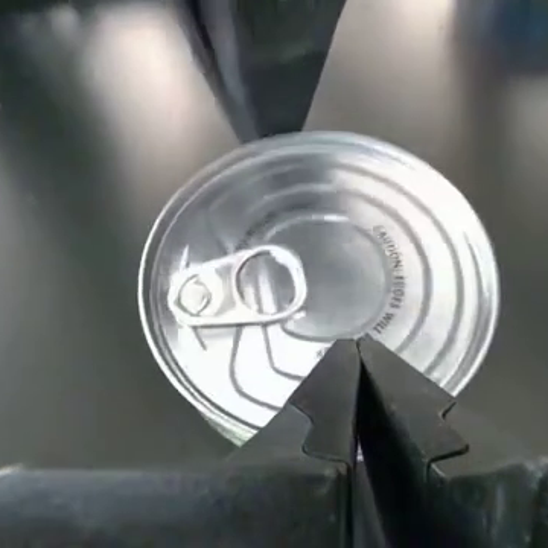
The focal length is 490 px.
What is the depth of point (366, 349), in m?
0.099
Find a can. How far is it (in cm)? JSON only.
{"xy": [320, 245], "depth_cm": 11.9}
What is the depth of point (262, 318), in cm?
10.9
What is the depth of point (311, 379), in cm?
8.2
